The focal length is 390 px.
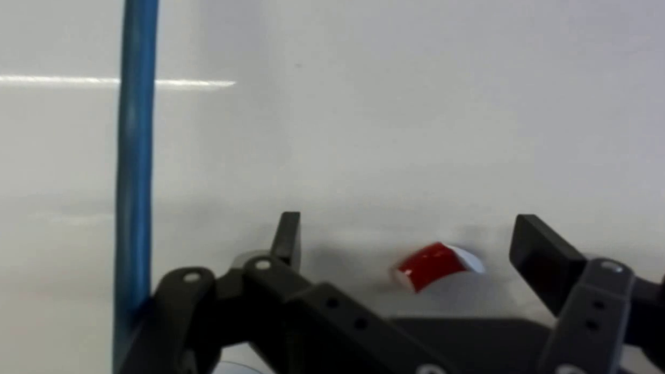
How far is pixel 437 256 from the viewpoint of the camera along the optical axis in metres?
0.186

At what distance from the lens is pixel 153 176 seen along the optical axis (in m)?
0.182

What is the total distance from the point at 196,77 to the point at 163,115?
2.3cm

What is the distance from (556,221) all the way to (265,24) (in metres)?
0.158

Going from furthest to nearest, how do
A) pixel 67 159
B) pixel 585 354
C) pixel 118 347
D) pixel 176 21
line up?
1. pixel 67 159
2. pixel 176 21
3. pixel 118 347
4. pixel 585 354

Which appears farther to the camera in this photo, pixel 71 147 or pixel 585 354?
pixel 71 147

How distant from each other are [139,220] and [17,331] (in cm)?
18.1

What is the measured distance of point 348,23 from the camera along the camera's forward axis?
15.9 centimetres

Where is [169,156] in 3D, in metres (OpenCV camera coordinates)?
(-0.074, -0.014, 0.178)

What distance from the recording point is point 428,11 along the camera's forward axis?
0.516 ft

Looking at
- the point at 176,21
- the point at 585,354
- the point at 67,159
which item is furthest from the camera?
the point at 67,159

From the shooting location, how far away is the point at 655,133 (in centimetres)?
17.3

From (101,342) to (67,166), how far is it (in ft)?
0.325

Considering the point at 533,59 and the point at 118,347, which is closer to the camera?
the point at 118,347

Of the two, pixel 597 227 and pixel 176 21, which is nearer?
pixel 176 21

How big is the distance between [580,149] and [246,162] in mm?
149

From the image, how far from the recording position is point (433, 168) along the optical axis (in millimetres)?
179

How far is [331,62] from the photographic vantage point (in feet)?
0.538

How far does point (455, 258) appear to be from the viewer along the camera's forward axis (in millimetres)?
189

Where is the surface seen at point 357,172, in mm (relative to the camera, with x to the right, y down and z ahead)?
(11, -7, 180)

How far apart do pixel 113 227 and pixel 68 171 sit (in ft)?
0.106

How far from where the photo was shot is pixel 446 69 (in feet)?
0.540

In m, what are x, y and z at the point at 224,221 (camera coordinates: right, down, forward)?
(-0.052, 0.017, 0.189)
